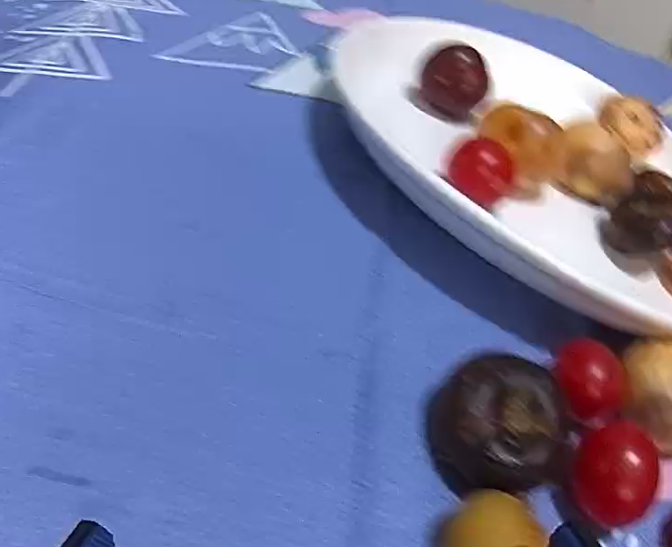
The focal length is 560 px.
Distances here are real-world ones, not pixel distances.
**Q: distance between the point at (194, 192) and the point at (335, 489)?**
12.7 centimetres

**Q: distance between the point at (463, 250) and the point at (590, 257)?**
6.4 centimetres

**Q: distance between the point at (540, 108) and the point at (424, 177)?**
20.2 centimetres

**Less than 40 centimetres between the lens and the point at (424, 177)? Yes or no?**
yes

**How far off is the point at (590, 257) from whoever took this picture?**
23.5 centimetres

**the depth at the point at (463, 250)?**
22.5 centimetres

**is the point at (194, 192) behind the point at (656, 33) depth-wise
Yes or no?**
no

